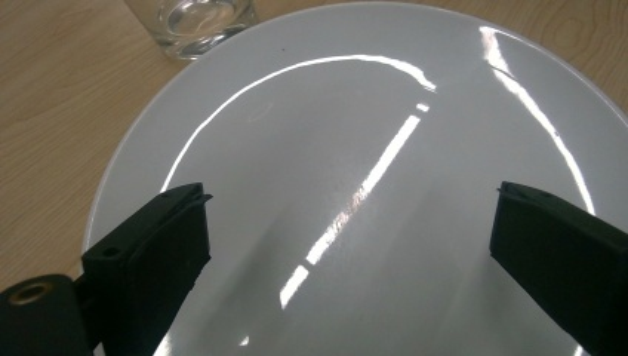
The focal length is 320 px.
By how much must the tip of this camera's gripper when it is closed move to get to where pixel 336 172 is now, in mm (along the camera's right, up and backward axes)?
(0, 10, -26)

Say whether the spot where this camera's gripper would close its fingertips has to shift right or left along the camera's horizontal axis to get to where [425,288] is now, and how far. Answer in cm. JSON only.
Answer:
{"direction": "right", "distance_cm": 3.0}

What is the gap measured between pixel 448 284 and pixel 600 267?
5.6cm

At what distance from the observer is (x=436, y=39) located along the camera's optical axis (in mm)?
151

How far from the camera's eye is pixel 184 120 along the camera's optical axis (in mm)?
149

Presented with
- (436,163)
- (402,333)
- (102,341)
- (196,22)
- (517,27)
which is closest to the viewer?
(102,341)

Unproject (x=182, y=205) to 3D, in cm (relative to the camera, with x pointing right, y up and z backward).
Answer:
(-3.2, -0.7, -7.8)

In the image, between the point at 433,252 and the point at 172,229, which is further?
the point at 433,252

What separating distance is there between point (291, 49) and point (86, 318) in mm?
141

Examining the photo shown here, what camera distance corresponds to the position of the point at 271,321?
0.379ft

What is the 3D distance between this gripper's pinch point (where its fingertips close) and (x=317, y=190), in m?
0.03

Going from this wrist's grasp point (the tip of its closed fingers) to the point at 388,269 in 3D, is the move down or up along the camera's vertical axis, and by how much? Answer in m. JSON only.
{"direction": "down", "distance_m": 0.026}

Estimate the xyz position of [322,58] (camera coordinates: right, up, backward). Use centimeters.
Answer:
(0.4, 6.0, -16.2)

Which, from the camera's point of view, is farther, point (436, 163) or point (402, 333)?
point (436, 163)

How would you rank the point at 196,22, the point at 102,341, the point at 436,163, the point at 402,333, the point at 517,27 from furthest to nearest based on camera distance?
1. the point at 196,22
2. the point at 517,27
3. the point at 436,163
4. the point at 402,333
5. the point at 102,341

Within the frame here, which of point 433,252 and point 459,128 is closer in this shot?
point 433,252

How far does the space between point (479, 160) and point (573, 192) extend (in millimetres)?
34

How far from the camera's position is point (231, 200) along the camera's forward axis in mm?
137

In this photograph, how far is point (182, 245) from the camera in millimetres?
76

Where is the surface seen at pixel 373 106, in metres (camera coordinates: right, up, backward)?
(0.028, 0.034, -0.152)

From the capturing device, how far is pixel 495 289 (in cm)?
11.0

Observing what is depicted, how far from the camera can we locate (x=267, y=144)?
5.84 inches

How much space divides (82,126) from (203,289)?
127 millimetres

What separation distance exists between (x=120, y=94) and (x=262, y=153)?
0.10 m

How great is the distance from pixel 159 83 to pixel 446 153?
0.16 meters

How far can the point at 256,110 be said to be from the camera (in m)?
0.16

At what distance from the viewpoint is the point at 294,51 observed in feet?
0.53
